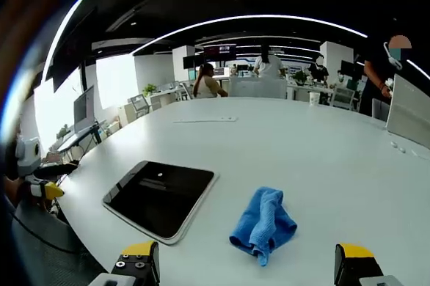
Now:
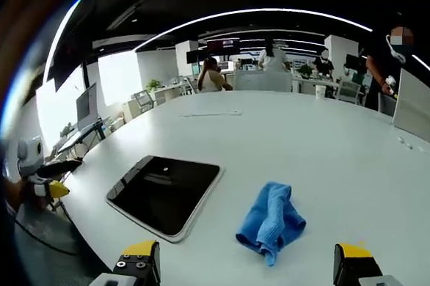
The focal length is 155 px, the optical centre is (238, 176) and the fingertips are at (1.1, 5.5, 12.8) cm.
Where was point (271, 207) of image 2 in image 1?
[263, 211]
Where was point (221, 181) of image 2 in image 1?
[215, 186]
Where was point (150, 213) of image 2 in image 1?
[144, 217]
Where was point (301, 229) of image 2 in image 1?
[293, 232]
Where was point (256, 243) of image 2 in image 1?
[249, 244]
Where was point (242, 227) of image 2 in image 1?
[235, 230]
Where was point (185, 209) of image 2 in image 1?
[180, 213]
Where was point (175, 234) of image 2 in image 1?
[171, 236]
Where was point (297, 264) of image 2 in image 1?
[289, 265]
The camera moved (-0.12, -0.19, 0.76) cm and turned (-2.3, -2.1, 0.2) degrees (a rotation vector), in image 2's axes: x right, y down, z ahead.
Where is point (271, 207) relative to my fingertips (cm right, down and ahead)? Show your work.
Same point in image 1: (263, 211)
Lens distortion: small
Without the rotation = (263, 211) rotated by (2.3, 2.1, -0.2) degrees = (269, 205)
Shift in x = 269 − 271 = -2 px, too small to triangulate
Depth ≈ 17.2 cm
Right of the camera ≈ 3.7 cm
Down from the camera ≈ 3.6 cm
From the fingertips = (right, down, depth) − fingertips = (3.7, 3.6, 17.2) − (1.1, 5.5, 12.8) = (2.6, -1.9, 4.4) cm
Is that point where the fingertips would close? no
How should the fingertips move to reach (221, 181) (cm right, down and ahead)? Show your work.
Same point in image 1: (215, 186)
Lens distortion: small
Without the rotation = (215, 186) rotated by (2.3, 2.1, -0.2) degrees = (221, 180)
Shift in y = 180 − 181 = -1 px, too small to triangulate
Depth ≈ 26.4 cm
Right of the camera = (x − centre x) × depth ÷ focal length = (221 − 238) × 26.4 ÷ 155 = -2.9 cm
Down from the camera = (y − centre y) × depth ÷ focal length = (181 − 176) × 26.4 ÷ 155 = 0.9 cm
From the fingertips = (right, down, depth) − fingertips = (-2.9, 0.9, 26.4) − (1.1, 5.5, 12.8) = (-4.0, -4.6, 13.6) cm
Is that point where the fingertips would close? no
